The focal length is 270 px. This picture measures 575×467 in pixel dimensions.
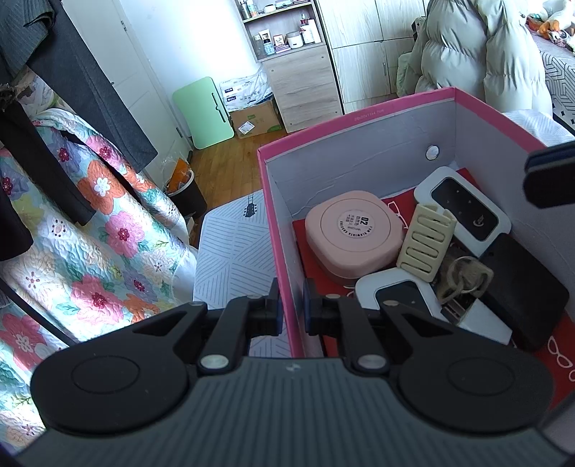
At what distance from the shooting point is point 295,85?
1.662 m

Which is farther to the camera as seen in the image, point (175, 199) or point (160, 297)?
point (175, 199)

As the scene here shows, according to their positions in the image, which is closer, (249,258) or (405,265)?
(405,265)

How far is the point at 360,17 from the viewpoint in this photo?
50.82 inches

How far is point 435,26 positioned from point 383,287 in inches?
39.39

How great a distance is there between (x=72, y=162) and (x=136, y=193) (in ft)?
0.955

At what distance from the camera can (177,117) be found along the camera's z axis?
2.011 metres

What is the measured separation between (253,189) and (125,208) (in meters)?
0.879

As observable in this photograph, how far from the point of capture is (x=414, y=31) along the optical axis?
1.120 m

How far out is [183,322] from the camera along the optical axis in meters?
0.079

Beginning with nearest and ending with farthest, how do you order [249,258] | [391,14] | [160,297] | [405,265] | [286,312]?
[286,312] → [405,265] → [249,258] → [160,297] → [391,14]

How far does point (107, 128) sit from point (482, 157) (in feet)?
2.738

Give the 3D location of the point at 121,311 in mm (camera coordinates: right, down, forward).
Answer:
(-434, 226, 562)

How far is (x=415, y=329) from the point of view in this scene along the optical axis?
0.076 metres

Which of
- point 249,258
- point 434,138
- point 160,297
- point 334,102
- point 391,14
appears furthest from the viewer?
point 334,102

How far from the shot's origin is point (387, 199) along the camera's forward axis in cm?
24.9

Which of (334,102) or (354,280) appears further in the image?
(334,102)

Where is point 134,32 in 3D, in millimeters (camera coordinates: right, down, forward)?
(-1206, -1484, 1409)

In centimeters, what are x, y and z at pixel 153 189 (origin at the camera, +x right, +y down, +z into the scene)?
(-50.9, -12.7, 90.1)

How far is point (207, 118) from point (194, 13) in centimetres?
91.1

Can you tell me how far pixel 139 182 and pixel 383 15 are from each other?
1.715 meters

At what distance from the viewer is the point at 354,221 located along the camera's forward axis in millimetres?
202

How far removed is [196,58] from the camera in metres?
1.688
